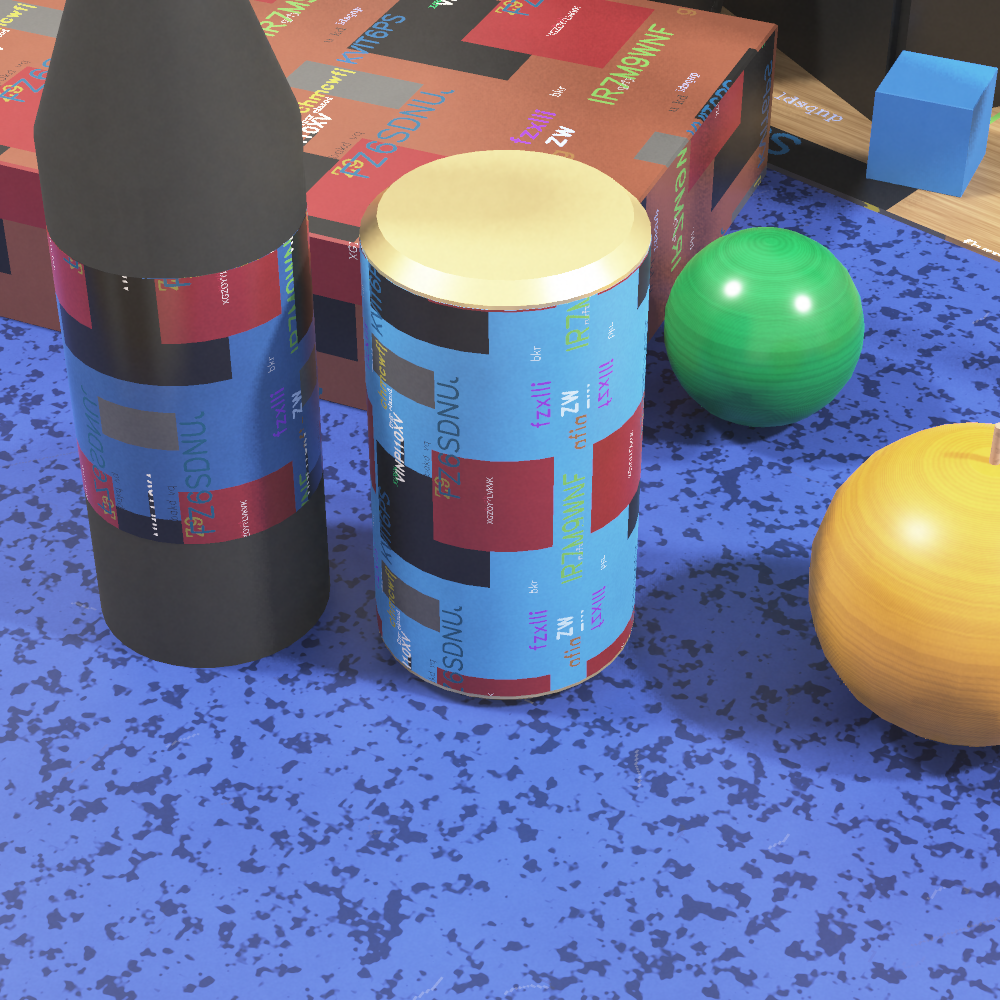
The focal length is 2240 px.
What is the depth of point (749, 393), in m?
0.62
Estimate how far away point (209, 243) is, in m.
0.49
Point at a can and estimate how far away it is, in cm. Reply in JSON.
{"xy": [505, 418], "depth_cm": 49.7}
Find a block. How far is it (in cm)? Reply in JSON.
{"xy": [931, 123], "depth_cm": 73.6}
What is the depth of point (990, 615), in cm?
49.5
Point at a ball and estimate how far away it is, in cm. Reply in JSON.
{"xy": [763, 327], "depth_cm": 60.8}
